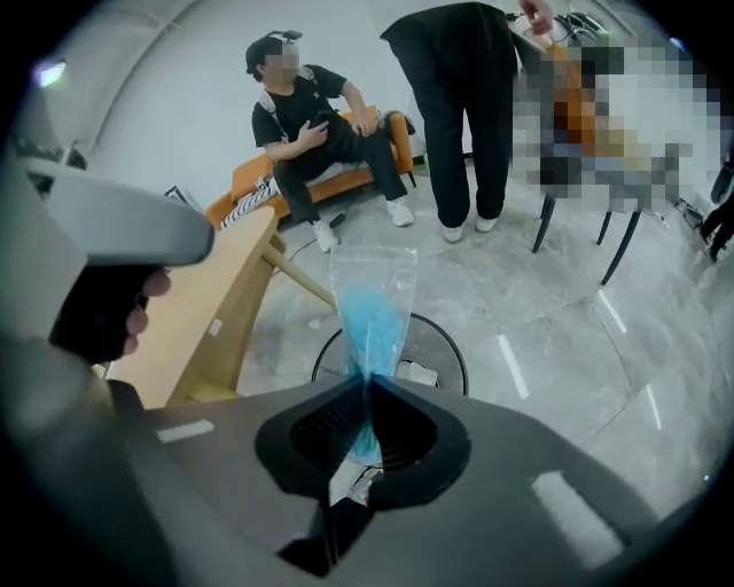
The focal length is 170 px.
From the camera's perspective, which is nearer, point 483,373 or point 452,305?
point 483,373

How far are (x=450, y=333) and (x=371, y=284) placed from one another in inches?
17.63

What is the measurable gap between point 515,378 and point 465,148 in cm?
156.1

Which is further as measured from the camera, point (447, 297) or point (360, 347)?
point (447, 297)

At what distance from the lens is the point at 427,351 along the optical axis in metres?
0.477

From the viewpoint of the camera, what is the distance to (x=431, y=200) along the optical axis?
985mm

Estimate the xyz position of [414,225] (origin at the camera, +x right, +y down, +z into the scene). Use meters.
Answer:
(0.230, -0.353, 0.864)

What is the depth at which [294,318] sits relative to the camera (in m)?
0.700

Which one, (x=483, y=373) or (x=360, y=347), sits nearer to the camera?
(x=360, y=347)

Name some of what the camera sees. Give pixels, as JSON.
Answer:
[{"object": "trash bin", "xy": [459, 350]}]

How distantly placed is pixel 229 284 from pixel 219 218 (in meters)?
1.638

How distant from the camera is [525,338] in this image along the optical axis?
39.5cm

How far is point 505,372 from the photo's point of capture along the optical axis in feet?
1.214

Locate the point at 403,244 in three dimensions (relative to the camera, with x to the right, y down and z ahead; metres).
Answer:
(0.151, -0.224, 0.793)

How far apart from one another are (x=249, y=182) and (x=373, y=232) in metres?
1.275

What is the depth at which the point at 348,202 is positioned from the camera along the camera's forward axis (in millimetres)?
1323

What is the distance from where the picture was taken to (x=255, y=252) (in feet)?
0.623

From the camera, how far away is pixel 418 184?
119.4 centimetres
